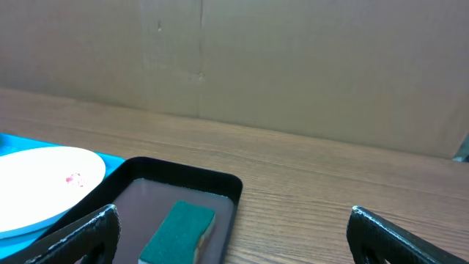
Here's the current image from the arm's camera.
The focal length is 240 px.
Q: Going by the picture from the wrist, should the gripper shift up or shift down to point at the sponge @ (173, 246)?
A: down
Q: Where's the sponge @ (173, 246) relative to the claw, left or right?
A: left
Q: Is the white plate @ (51, 175) right of the gripper or left of it?
A: left
Q: Exercise: find the lateral displacement from the fingertips to the dark tray @ (150, 182). Use cm. Round it.
A: 13 to the left
Q: How much farther forward along the approach axis is the sponge @ (173, 246) than the fingertips? Use cm. Round it.
A: 11
